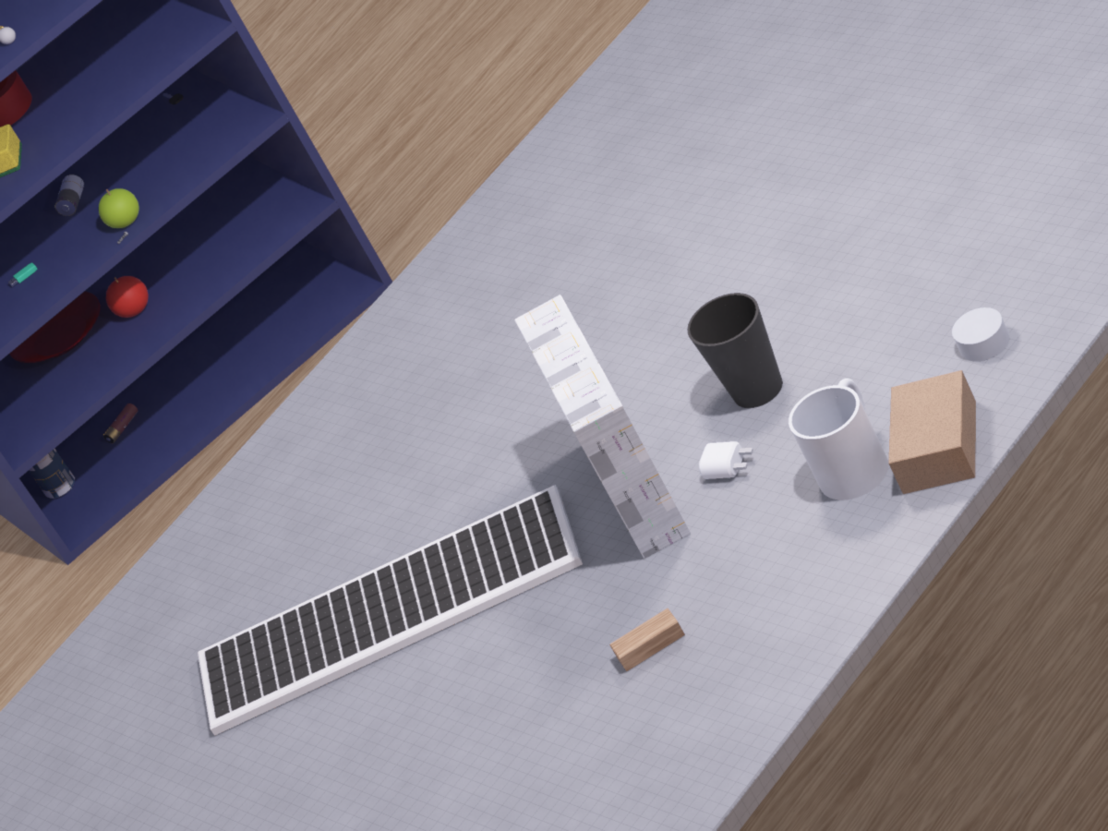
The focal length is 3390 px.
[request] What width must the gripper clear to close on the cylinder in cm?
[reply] I'd estimate 5 cm.
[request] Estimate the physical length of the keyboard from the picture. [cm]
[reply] About 43 cm, I think.
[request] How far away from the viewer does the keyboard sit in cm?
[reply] It's about 361 cm away.
